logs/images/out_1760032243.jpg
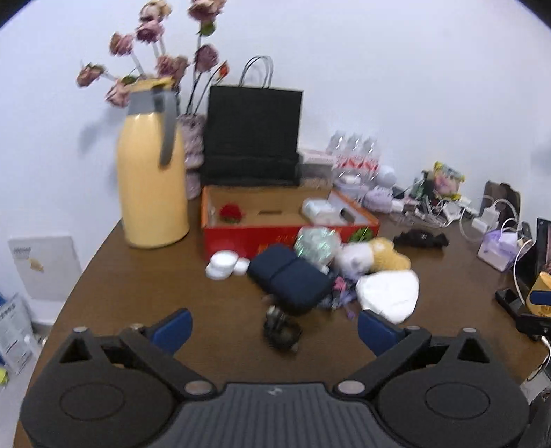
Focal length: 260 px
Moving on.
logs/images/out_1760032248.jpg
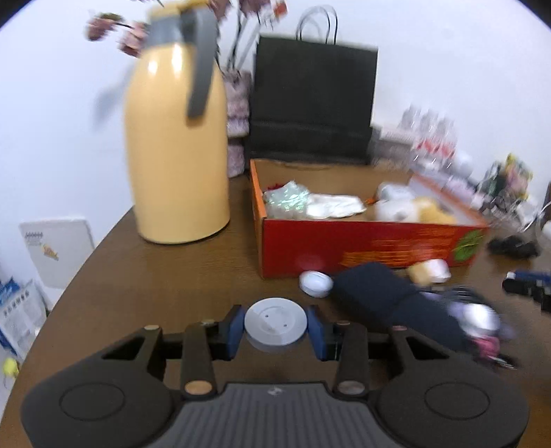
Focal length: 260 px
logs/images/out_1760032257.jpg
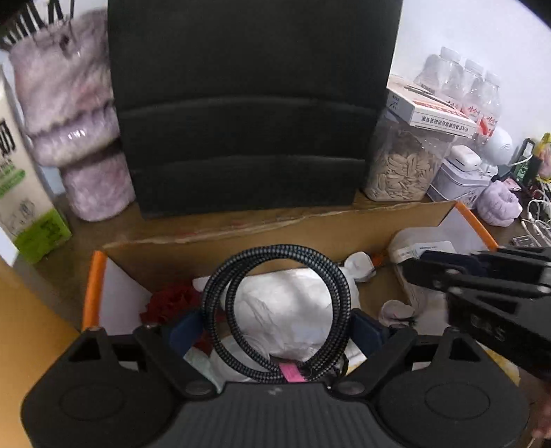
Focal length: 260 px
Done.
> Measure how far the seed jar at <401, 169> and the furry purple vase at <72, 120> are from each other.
360 mm
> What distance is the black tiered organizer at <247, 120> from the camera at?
227 mm
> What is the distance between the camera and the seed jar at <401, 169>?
286 mm
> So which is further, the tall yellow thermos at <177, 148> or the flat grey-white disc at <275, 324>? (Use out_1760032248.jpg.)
The tall yellow thermos
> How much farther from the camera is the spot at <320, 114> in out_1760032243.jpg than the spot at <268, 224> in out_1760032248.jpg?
556 mm
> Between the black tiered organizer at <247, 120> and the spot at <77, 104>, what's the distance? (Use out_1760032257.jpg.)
166 mm
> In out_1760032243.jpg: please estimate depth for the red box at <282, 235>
442 mm
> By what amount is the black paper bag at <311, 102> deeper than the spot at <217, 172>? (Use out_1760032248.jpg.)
168 mm
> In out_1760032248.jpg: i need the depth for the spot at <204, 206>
321 mm
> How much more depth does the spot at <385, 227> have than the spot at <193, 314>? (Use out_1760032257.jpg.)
98 mm
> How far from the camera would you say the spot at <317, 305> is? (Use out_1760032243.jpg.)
353 mm
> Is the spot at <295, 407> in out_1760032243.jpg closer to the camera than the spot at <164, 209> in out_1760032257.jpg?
Yes
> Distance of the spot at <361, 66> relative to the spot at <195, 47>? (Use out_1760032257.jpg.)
140 mm
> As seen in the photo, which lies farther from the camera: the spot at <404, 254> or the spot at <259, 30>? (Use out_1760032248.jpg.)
The spot at <259, 30>
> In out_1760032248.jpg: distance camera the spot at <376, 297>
208 mm
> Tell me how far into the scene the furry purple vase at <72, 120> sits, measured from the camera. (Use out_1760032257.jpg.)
177 mm
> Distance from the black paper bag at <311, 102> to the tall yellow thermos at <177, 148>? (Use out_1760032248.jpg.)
329 mm
